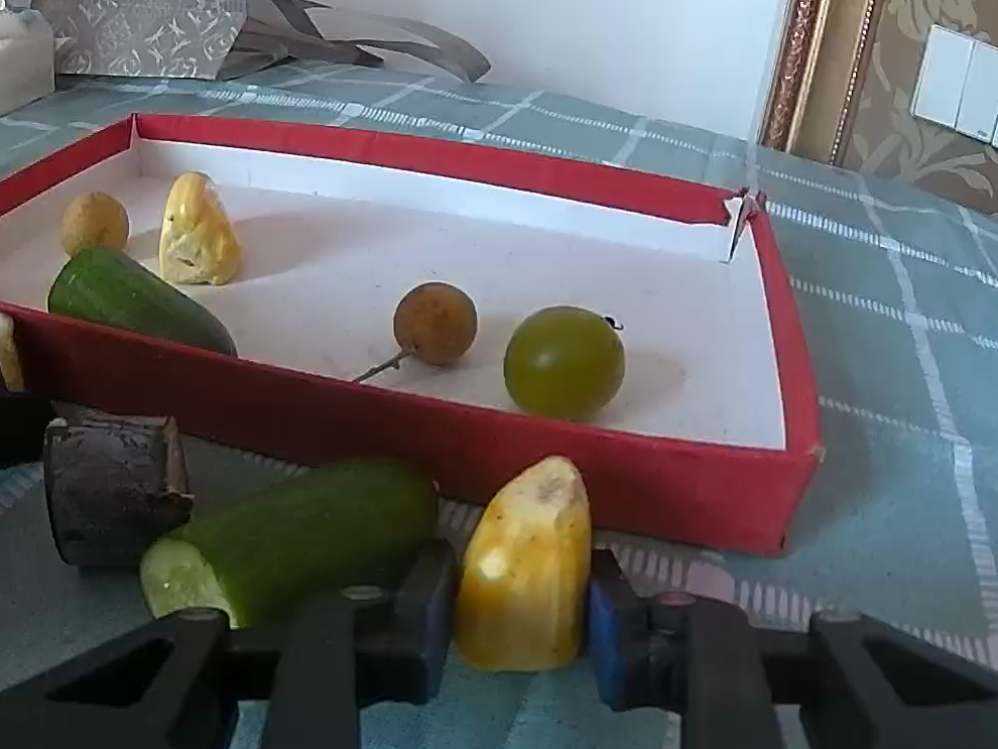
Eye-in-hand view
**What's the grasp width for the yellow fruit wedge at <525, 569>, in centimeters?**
About 2.1 cm

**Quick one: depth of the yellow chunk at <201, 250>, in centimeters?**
About 25.6 cm

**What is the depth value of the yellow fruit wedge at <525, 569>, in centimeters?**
About 12.3 cm

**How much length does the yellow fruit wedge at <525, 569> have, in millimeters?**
About 38 mm

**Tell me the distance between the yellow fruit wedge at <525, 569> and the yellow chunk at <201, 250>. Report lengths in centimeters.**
About 19.5 cm

